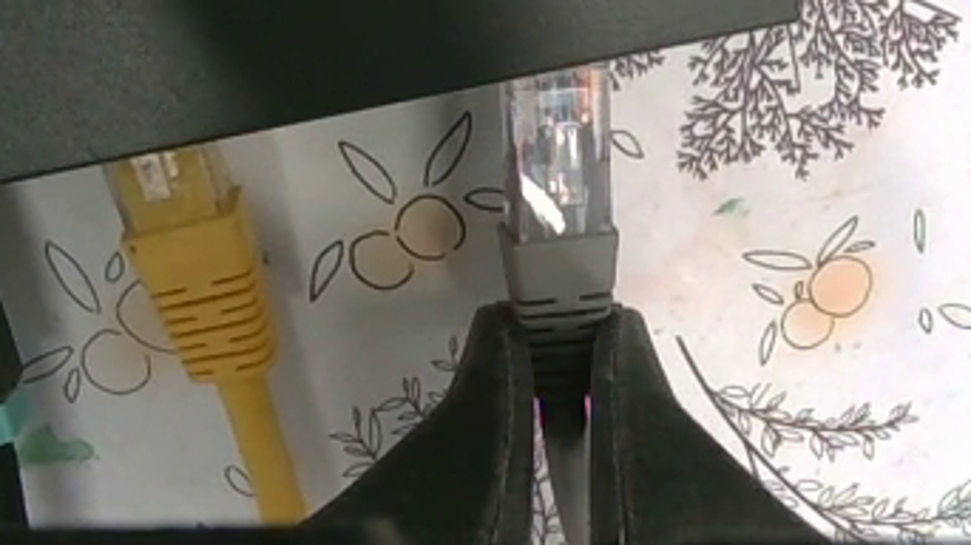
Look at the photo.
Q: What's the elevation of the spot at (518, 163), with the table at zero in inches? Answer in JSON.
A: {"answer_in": 0.8}
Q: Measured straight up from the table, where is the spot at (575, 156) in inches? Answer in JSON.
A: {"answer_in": 0.8}
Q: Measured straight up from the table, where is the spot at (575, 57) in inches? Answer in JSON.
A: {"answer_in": 1.0}
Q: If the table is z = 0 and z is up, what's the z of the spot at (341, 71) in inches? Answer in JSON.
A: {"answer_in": 1.0}
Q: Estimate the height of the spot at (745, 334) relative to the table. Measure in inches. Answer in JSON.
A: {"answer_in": 0.0}
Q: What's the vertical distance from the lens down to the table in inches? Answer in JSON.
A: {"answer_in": 5.4}
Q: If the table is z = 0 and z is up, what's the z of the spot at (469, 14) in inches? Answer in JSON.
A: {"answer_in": 1.0}
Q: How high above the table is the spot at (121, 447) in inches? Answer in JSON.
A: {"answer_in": 0.0}
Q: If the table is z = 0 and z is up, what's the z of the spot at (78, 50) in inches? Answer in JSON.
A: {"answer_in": 1.0}
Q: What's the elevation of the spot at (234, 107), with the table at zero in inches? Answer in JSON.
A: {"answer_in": 1.0}
